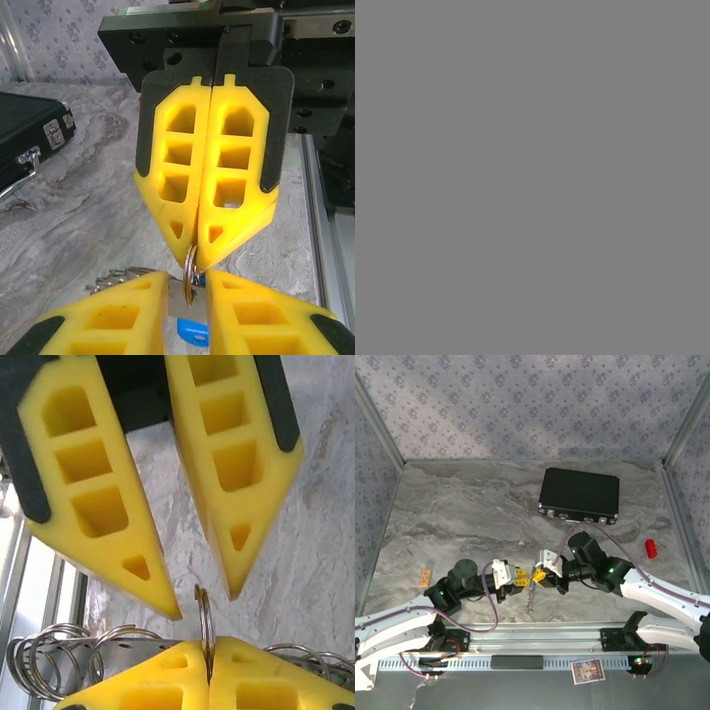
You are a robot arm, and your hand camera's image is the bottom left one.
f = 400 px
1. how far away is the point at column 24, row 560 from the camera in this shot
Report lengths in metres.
0.306 metres or so.
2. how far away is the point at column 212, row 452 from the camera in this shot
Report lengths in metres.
0.089 metres or so.
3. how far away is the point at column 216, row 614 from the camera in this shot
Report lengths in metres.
0.265 metres or so.
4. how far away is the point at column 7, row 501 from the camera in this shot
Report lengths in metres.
0.337 metres or so.
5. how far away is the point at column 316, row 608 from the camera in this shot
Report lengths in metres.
0.258 metres or so.
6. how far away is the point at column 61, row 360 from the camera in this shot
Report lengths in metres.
0.091 metres or so.
